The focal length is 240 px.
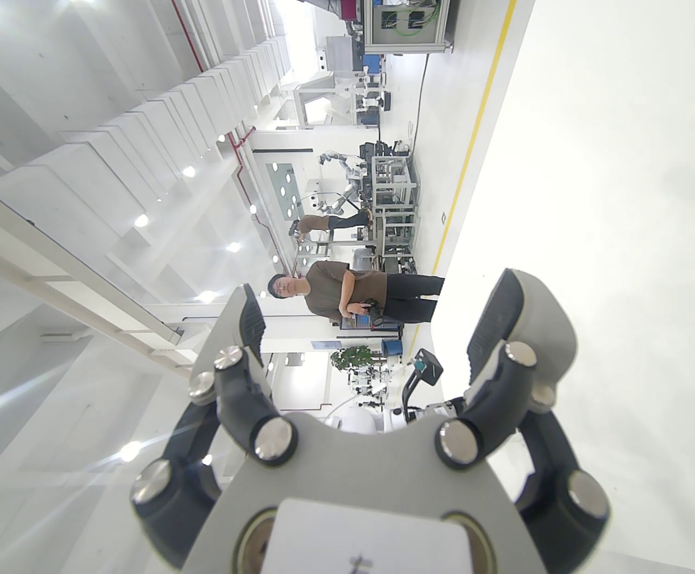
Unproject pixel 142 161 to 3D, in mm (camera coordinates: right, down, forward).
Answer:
(-2414, -1145, 2581)

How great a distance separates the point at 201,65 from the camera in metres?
3.96

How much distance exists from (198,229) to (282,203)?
2379 millimetres

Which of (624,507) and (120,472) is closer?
(624,507)

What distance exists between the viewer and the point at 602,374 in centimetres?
26.3

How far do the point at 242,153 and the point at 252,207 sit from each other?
1122 mm

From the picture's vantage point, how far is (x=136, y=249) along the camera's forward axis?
3.22 metres

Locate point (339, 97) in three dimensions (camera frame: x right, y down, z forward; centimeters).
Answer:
(-68.1, -404.2, 568.1)

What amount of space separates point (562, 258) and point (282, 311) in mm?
5771

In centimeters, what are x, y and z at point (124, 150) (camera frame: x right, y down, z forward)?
(-243.4, -117.0, 240.5)

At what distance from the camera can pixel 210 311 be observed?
4439mm

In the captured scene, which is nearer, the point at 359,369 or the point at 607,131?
the point at 607,131

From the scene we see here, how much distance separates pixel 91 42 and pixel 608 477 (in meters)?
4.92

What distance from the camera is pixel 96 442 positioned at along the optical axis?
10.968ft

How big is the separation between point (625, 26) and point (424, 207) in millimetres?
3733

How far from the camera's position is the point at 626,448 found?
0.24m

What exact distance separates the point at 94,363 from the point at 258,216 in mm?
3702

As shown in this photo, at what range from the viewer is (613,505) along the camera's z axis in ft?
0.81

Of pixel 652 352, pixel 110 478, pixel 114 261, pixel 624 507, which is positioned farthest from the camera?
pixel 110 478

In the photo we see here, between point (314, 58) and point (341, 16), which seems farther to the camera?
point (314, 58)

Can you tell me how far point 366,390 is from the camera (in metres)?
6.14

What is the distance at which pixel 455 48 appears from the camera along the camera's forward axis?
2.44 m

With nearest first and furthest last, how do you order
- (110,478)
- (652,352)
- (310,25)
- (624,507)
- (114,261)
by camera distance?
(652,352) → (624,507) → (114,261) → (110,478) → (310,25)
